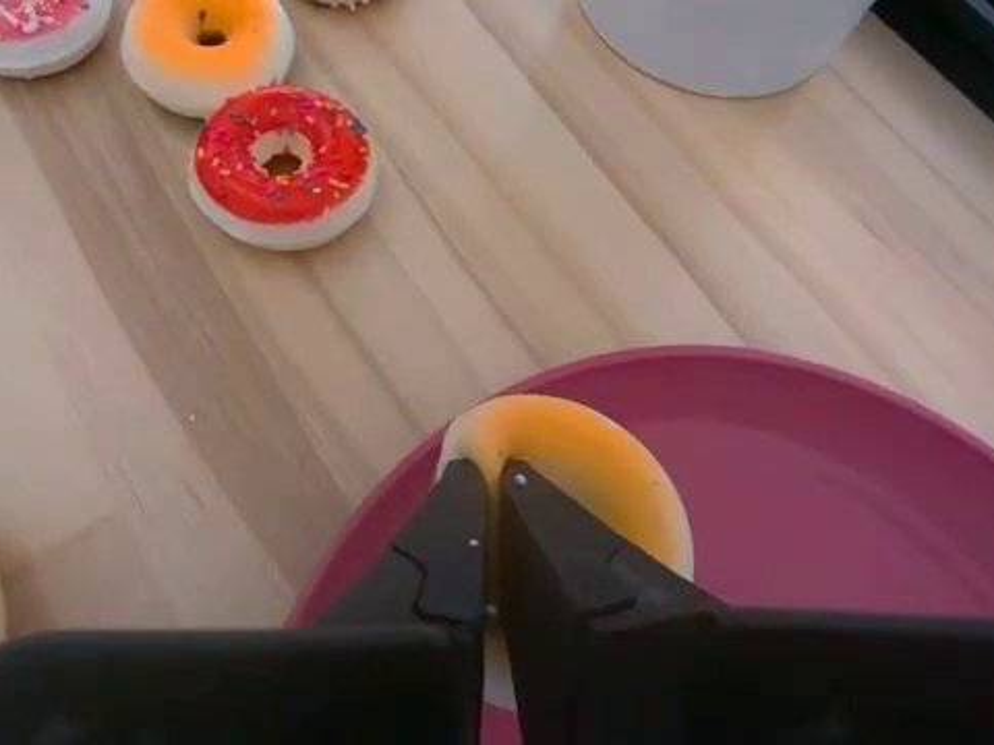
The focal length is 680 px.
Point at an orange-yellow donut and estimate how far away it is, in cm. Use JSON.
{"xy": [206, 48], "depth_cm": 18.8}
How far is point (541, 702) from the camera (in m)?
0.075
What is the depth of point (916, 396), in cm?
18.4
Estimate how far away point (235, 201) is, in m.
0.174
